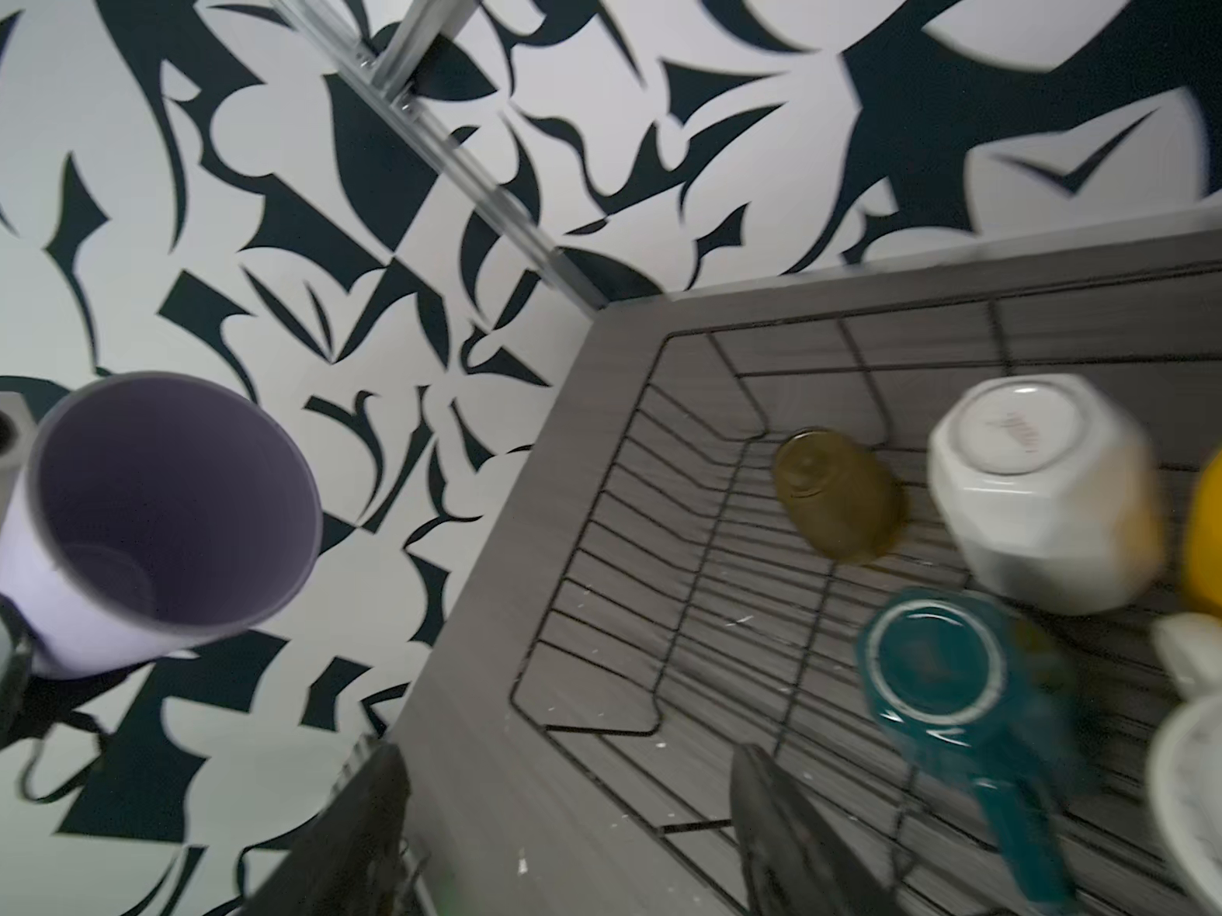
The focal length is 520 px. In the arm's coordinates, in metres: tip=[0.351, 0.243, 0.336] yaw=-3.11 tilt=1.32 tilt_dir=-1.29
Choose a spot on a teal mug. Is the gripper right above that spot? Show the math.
Teal mug: at (968, 677)
Where the gripper would land: (992, 906)
Offset right in the image ≈ 0.050 m (measured in the arm's xy plane; from this camera angle, the point appears left of the landing spot)
Offset up in the image ≈ 0.054 m
Image right, in the arm's axes = (cos(yaw), sin(yaw)) = (cos(-3.11), sin(-3.11)) = (-1.000, -0.032)
Image up, in the arm's axes = (-sin(yaw), cos(yaw)) = (0.032, -1.000)
Move = offset right · image right + offset up · image up = 0.050 · (-1.000, -0.032) + 0.054 · (0.032, -1.000) = (-0.048, -0.056) m
Target = tip + move = (0.351, 0.243) + (-0.048, -0.056) = (0.303, 0.187) m
Length of the move = √((-0.048)² + (-0.056)²) = 0.074 m
Lined up (within 0.02 m)? 0.074 ≥ 0.02, so no
